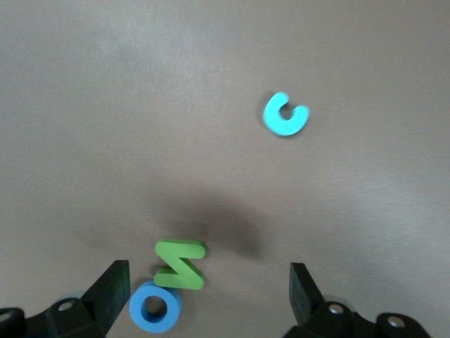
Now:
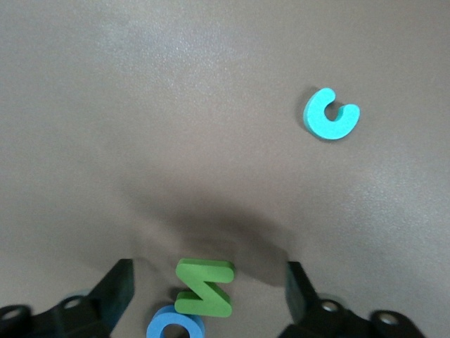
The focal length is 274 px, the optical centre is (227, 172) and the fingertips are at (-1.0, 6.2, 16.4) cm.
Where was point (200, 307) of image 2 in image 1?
[175, 280]
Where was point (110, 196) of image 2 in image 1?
[100, 185]
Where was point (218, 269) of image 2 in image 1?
[191, 247]
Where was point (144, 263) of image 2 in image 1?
[129, 243]
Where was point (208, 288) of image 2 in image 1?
[183, 263]
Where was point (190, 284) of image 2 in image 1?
[167, 260]
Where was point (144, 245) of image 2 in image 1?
[131, 228]
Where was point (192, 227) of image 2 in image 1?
[171, 212]
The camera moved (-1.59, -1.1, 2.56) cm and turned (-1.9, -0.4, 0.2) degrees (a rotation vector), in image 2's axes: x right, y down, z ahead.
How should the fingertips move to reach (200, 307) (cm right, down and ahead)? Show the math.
Match in image 1: (175, 280)
Lens distortion: small
With the camera's turn undone = (175, 280) rotated by (1.9, 0.4, -0.2) degrees = (178, 270)
Shift in y = 270 - 307 = -37 px
Pixels from centre = 270 - 172 = 98 px
Depth = (focal length * move down - pixels from centre * move ahead) / shift = (274 * (-1.1) - 98 * 2.56) / (-37) = (-301.4 - 250.88) / (-37) = -552.28 / (-37) = 14.9 cm
Right of the camera = (x - centre x) * depth / focal length = (200 - 227) * 14.9 / 274 = -1.5 cm
Down from the camera = (y - centre y) * depth / focal length = (307 - 172) * 14.9 / 274 = 7.3 cm
From the fingertips = (right, down, depth) - fingertips = (-1.5, 7.3, 14.9) - (-1.0, 6.2, 16.4) = (-0.5, 1.1, -1.5) cm
Between the fingers? maybe
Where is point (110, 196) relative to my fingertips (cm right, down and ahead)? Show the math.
Match in image 1: (100, 185)
Lens distortion: small
With the camera's turn undone = (100, 185) rotated by (1.9, 0.4, -0.2) degrees = (102, 176)
Shift in y = 176 - 196 = -20 px
Pixels from centre = 176 - 172 = 4 px
Depth = (focal length * move down - pixels from centre * move ahead) / shift = (274 * (-1.1) - 4 * 2.56) / (-20) = (-301.4 - 10.24) / (-20) = -311.64 / (-20) = 15.6 cm
Right of the camera = (x - centre x) * depth / focal length = (110 - 227) * 15.6 / 274 = -6.7 cm
Down from the camera = (y - centre y) * depth / focal length = (196 - 172) * 15.6 / 274 = 1.4 cm
From the fingertips = (right, down, depth) - fingertips = (-6.7, 1.4, 15.6) - (-1.0, 6.2, 16.4) = (-5.7, -4.8, -0.8) cm
Between the fingers? no
